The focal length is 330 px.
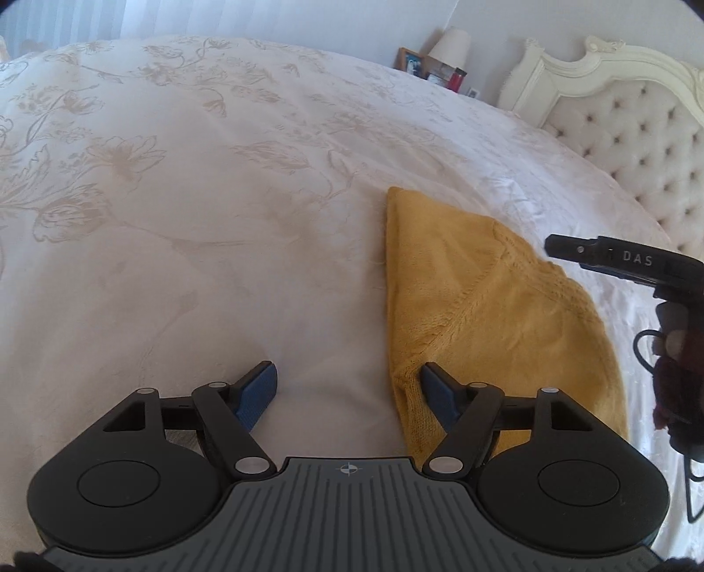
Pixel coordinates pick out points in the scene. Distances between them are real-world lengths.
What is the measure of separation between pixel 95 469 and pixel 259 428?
0.239ft

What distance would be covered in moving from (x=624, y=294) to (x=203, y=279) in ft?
1.909

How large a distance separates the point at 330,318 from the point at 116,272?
10.8 cm

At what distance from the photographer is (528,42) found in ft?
3.513

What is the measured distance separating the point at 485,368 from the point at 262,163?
0.663 ft

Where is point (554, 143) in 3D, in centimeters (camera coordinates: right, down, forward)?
(82.5, -61.1, 101.4)

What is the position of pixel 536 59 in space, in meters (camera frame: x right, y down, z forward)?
(0.923, -1.160, 1.088)

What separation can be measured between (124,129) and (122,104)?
59 millimetres

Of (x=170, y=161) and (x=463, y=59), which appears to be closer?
(x=170, y=161)

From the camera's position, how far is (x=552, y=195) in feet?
1.833

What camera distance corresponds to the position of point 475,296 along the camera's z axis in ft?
0.601

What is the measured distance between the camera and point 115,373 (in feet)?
0.334

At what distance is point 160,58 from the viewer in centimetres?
29.0

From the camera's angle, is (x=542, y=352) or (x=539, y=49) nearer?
(x=542, y=352)

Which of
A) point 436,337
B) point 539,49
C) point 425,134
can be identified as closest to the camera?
point 436,337

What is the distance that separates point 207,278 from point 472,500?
14.0 cm

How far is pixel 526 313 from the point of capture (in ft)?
0.654

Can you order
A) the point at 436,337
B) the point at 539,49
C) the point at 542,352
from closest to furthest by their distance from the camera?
the point at 436,337 < the point at 542,352 < the point at 539,49

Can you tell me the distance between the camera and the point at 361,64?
0.605m

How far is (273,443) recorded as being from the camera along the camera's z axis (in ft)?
0.375

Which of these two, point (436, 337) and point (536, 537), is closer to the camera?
point (536, 537)

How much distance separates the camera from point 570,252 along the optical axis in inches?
7.19

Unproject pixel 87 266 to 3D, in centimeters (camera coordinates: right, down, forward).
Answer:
(-12.4, -1.4, 11.9)
